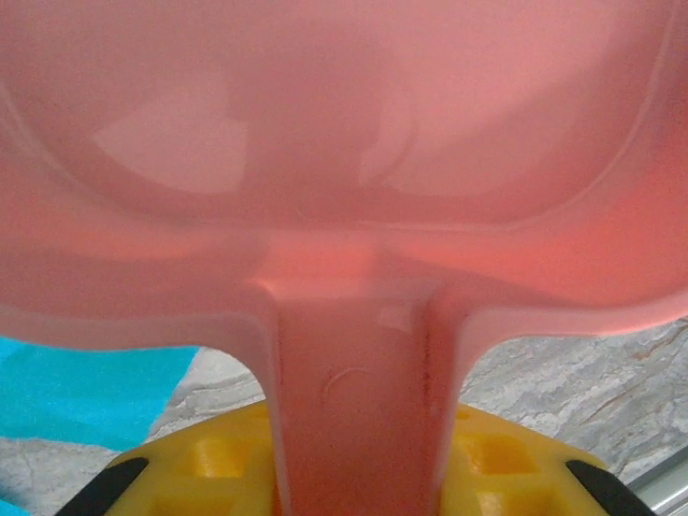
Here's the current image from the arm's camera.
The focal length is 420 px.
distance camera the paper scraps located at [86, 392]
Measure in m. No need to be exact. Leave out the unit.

0.14

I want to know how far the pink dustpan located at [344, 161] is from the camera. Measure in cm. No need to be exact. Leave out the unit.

8

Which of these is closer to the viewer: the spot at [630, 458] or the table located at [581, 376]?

table located at [581, 376]

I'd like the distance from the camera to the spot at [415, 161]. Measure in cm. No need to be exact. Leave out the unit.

8

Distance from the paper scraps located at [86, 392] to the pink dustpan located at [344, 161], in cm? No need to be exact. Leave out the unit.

12

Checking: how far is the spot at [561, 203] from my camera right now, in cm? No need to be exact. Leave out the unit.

8

